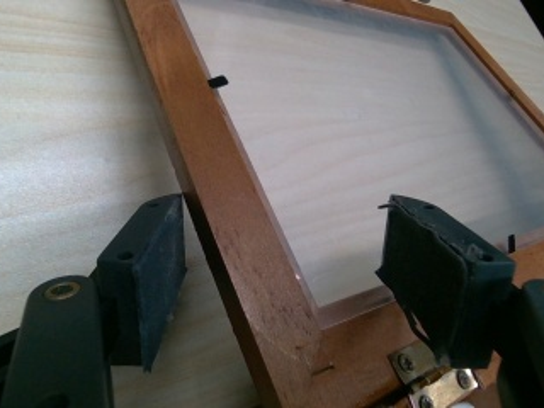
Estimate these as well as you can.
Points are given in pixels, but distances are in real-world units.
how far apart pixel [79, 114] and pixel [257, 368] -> 0.100 m
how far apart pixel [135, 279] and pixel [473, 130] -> 0.272 m
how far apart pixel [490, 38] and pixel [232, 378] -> 0.396 m
